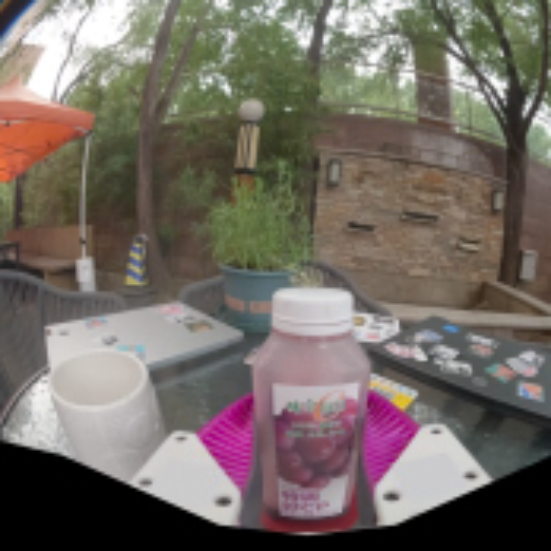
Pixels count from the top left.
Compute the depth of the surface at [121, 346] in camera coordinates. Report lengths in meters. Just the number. 0.352
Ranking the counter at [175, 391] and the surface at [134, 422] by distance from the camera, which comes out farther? counter at [175, 391]
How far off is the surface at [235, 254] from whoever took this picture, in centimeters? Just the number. 48.8
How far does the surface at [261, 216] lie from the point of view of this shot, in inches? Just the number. 19.2
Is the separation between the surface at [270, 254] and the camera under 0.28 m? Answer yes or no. No.
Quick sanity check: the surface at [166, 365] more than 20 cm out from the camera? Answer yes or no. Yes.
